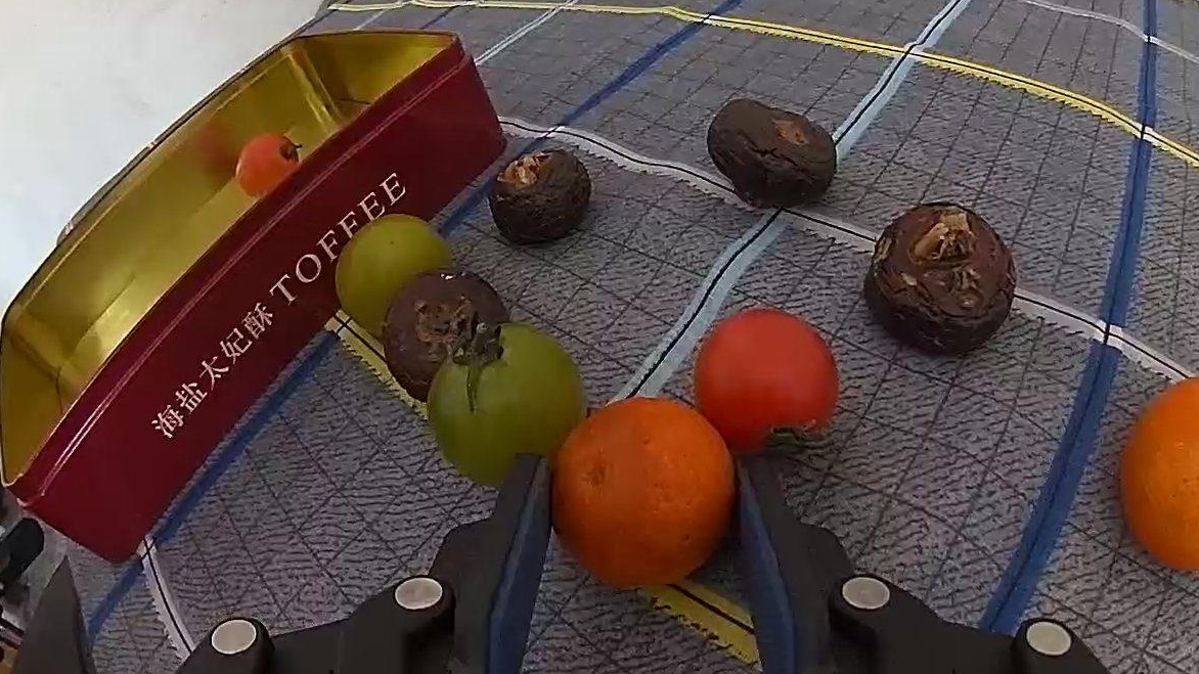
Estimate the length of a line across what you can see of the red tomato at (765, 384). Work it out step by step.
Actual size ~ 2.7 cm
Edges: (738, 311), (783, 432)
Size in the image = sqrt((783 - 738)**2 + (432 - 311)**2) = 129 px
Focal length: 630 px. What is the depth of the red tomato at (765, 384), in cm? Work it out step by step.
Distance from the camera = focal length * actual size / size in the image = 630 * 2.7 / 129 = 13.2 cm
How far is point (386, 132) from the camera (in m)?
0.20
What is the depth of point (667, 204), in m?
0.20
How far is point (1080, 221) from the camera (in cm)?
15.7
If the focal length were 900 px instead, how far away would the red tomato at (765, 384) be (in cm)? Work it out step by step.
Distance from the camera = focal length * actual size / size in the image = 900 * 2.7 / 129 = 18.8 cm
